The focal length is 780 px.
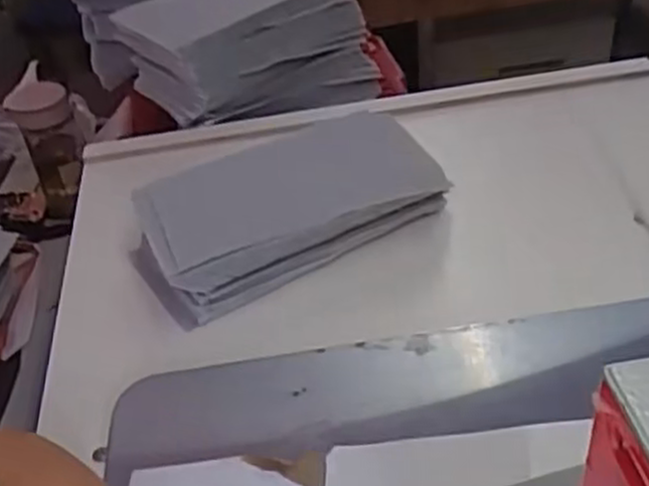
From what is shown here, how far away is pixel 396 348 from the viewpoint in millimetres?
520

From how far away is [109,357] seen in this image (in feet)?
2.486

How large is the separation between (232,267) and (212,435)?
0.125 metres

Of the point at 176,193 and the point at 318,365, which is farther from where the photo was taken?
the point at 176,193

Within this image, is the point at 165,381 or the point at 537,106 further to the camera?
the point at 537,106

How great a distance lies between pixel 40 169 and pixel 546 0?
0.733 metres

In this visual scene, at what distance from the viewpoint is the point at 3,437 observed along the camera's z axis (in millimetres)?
392

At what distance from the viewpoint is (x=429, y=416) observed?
0.470 metres

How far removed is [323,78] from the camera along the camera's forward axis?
80.1cm

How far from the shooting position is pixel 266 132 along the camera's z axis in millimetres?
740

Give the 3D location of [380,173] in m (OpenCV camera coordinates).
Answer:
(0.047, -0.058, 0.653)

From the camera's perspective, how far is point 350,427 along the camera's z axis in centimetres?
47.3

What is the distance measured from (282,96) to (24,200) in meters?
0.375

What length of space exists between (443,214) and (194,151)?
243mm

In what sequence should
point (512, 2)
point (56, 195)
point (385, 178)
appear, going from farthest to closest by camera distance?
point (512, 2)
point (56, 195)
point (385, 178)

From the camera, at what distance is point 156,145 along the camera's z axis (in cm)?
73.3

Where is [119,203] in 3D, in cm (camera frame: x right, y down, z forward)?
(-19.5, -3.7, 74.1)

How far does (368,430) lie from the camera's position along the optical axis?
18.42 inches

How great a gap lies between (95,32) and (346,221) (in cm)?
46.3

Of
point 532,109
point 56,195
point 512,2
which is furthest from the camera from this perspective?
point 512,2

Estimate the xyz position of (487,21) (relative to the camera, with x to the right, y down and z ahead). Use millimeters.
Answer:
(271, -368, 1312)

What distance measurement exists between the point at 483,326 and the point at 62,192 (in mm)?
626

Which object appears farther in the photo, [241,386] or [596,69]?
[596,69]
